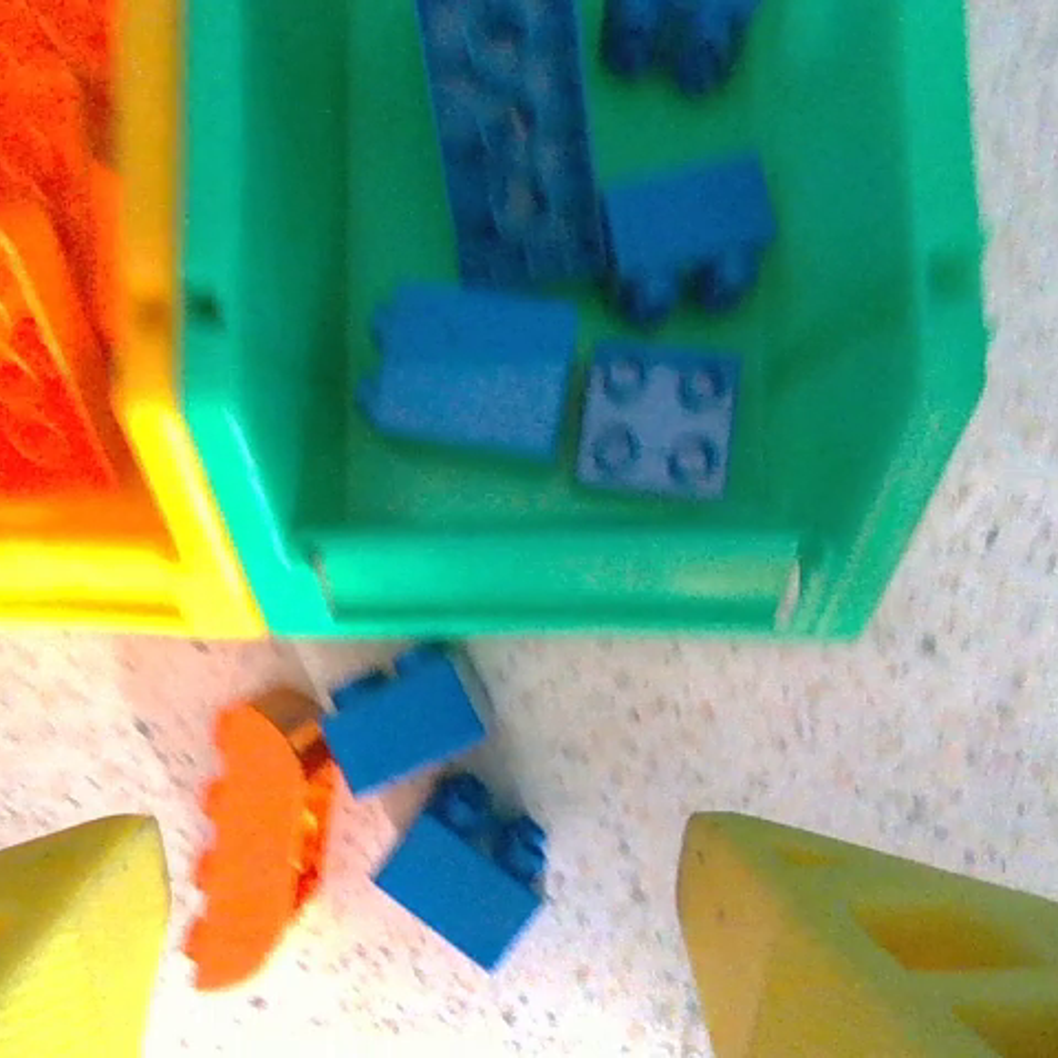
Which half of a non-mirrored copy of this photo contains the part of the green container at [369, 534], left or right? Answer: left
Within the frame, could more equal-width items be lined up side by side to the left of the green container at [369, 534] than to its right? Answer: no
